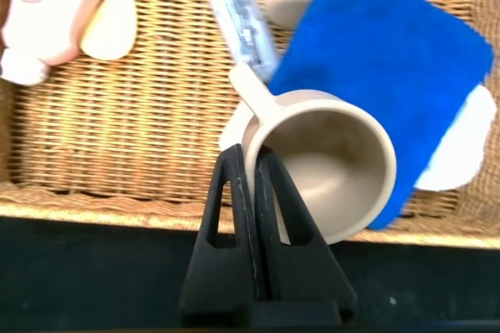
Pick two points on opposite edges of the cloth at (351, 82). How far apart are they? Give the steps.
Real span ≈ 11.6 cm
Opposite edges: (290, 44), (440, 139)
Apparent span = √((440 − 290)² + (139 − 44)²) = 178 px
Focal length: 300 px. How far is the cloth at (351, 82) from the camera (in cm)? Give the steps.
Distance = focal length × real span ÷ apparent span = 300 × 11.6 ÷ 178 = 19.6 cm
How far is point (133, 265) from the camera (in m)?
0.247
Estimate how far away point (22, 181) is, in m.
0.238
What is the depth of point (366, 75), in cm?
19.3
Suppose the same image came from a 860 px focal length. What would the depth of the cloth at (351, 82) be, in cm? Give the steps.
Distance = focal length × real span ÷ apparent span = 860 × 11.6 ÷ 178 = 56.0 cm
